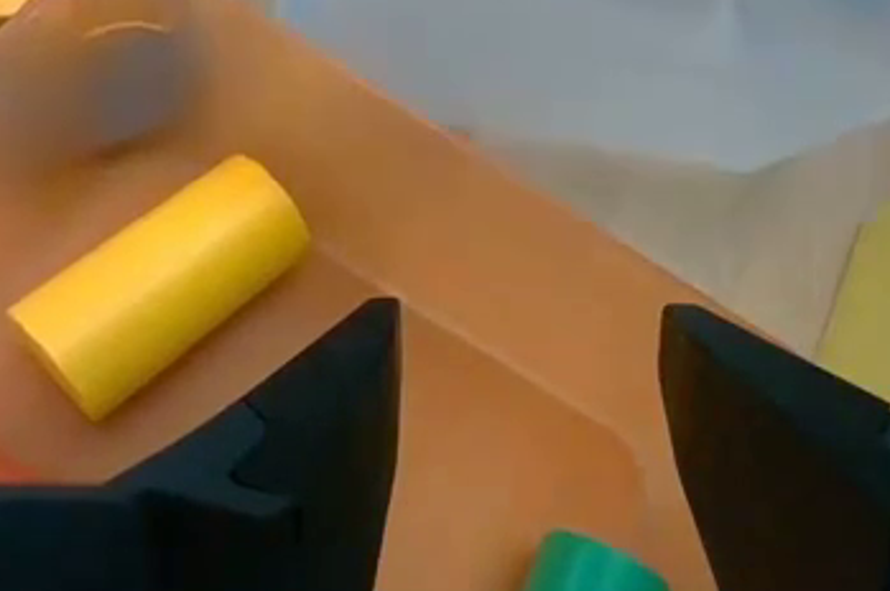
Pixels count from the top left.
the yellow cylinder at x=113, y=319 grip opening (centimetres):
2.9
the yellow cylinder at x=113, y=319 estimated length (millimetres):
61
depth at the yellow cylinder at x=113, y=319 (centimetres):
16.7
